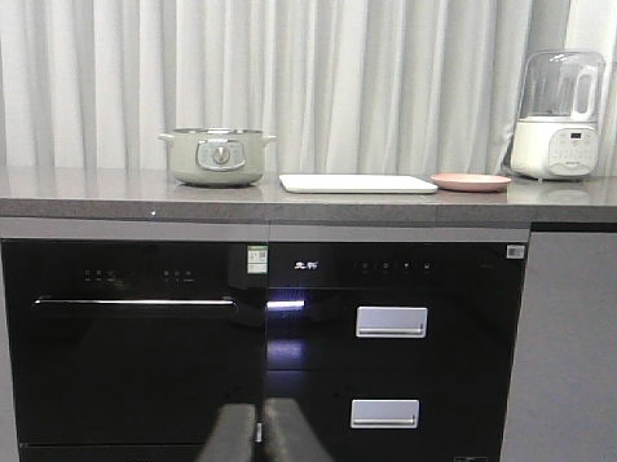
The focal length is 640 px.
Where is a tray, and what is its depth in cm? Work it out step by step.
Pixel: (358, 185)
Endpoints: (281, 183), (437, 185)
Size in pixels = √((437 - 281)² + (185 - 183)²) = 156 px
Physical size ≈ 39.0 cm
Distance = focal length · physical size / size in pixels = 640 · 39.0 / 156 = 160.0 cm
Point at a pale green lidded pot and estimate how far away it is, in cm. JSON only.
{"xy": [219, 158], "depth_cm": 155.2}
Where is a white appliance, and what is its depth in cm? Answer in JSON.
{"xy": [554, 130], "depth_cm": 177.6}
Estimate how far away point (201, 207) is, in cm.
139.8
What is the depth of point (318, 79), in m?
1.954
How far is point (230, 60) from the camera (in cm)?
191.1
